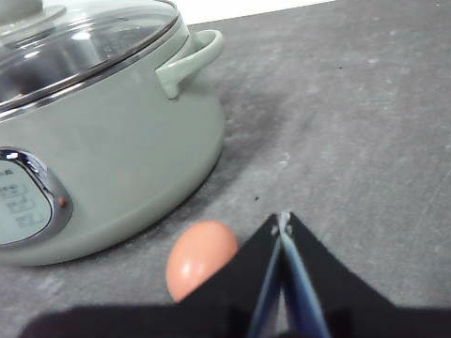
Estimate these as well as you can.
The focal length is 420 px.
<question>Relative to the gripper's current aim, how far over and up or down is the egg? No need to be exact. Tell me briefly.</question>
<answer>Roughly 5 centimeters left and 8 centimeters down.</answer>
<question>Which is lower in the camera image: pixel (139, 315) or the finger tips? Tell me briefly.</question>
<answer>In the camera image, pixel (139, 315) appears lower than the finger tips.</answer>
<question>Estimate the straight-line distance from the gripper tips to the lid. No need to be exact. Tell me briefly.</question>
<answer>Looks like 29 centimeters.</answer>
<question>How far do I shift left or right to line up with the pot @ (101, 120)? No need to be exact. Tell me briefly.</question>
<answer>Probably 12 centimeters left.</answer>
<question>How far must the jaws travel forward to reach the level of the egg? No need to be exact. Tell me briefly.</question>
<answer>It's 11 centimeters.</answer>
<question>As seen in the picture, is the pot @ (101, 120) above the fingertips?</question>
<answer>Yes.</answer>
